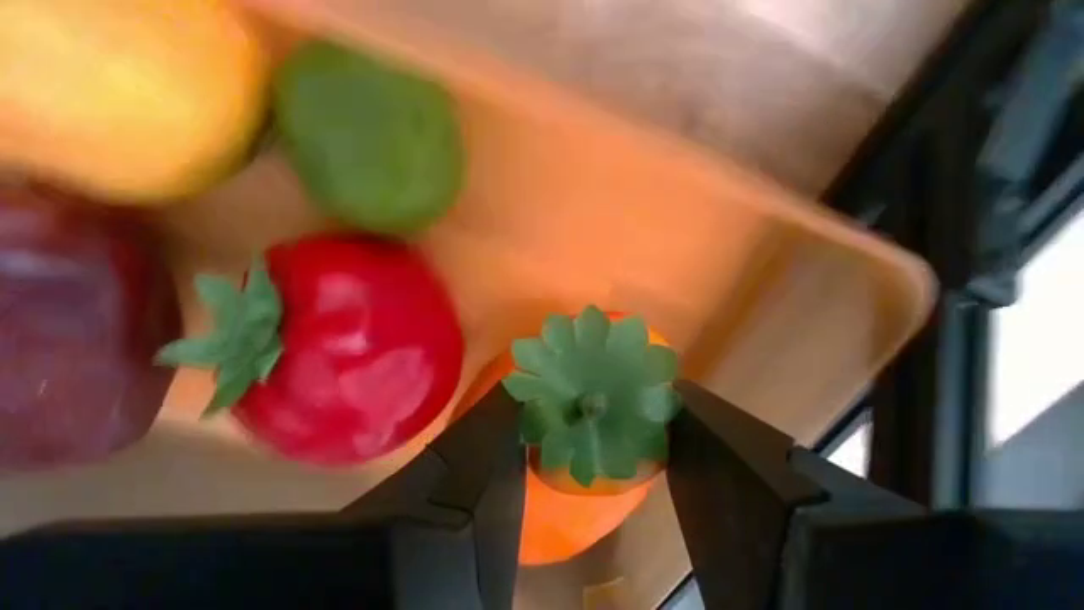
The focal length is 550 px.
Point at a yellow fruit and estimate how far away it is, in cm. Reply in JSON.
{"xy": [132, 75], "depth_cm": 10.5}
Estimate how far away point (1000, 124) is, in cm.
15.3
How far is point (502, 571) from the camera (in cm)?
7.5
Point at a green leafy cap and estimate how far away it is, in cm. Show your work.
Location: (593, 375)
Endpoints: (577, 318), (617, 479)
Span in the image = √((617 − 577)² + (479 − 318)²) = 166 px
True span ≈ 2.8 cm
Distance from the camera = focal length × true span / span in the image = 550 × 2.8 / 166 = 9.3 cm
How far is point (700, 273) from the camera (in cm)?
20.8
